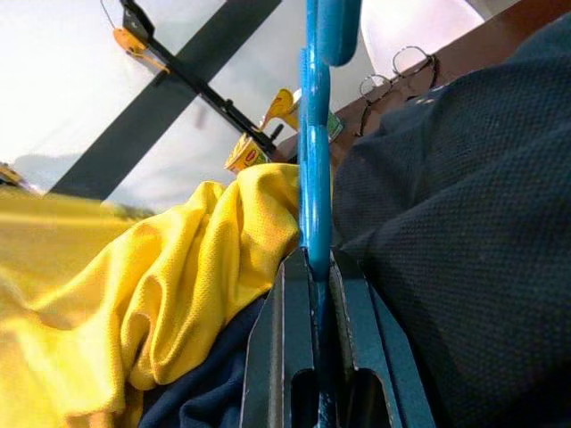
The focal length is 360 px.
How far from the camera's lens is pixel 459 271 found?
0.269 feet

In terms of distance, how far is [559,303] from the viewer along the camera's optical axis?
0.212 feet

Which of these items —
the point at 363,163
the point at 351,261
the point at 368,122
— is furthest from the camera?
the point at 368,122

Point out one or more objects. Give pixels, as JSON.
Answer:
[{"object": "yellow shirt", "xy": [170, 295]}]

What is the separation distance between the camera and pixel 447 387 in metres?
0.075

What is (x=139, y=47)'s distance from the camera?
946 mm

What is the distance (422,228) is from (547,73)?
48 mm

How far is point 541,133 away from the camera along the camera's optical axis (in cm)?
8.4

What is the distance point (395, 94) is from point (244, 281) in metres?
0.558

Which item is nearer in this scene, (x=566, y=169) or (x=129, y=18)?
(x=566, y=169)

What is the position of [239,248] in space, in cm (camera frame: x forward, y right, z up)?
(17.2, -2.2, -1.9)

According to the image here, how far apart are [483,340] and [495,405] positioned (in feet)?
0.038

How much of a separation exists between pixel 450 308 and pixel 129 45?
106.6 cm

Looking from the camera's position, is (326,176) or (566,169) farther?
(326,176)

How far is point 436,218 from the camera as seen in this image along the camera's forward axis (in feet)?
0.292

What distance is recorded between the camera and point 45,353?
162mm

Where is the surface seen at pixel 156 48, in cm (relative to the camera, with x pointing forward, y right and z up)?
(92.7, -33.1, 41.3)

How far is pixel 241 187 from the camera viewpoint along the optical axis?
0.603 feet
